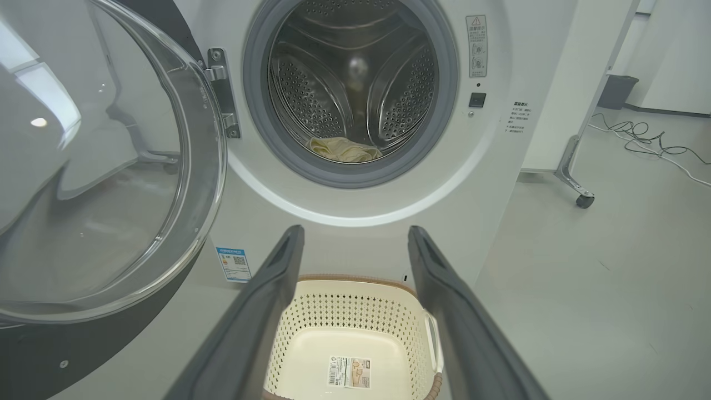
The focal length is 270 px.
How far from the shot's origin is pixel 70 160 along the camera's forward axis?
212 mm

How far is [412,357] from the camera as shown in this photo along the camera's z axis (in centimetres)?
50.3

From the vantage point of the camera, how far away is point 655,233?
0.93 m

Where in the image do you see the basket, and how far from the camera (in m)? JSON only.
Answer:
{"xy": [356, 328], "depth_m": 0.579}

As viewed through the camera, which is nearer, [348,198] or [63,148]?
[63,148]

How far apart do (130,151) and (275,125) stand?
0.764 ft

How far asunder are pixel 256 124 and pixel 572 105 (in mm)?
1191

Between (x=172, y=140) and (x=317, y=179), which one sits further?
(x=317, y=179)

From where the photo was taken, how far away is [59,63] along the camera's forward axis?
19.8cm

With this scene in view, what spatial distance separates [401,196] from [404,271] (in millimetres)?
187

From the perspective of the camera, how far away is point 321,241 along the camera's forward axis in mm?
570

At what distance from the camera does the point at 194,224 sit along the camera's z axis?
320 mm

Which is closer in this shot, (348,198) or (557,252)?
(348,198)

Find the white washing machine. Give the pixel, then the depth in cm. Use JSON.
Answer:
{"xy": [500, 184], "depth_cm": 46.6}

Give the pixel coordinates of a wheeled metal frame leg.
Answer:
[578, 184]

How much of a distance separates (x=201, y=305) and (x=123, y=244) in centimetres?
44.8

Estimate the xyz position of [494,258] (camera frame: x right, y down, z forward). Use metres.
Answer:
(0.406, 0.189, 0.789)

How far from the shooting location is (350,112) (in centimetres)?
72.3

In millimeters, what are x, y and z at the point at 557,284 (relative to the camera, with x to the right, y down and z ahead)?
(547, 243, 717)

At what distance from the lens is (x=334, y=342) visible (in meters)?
0.56
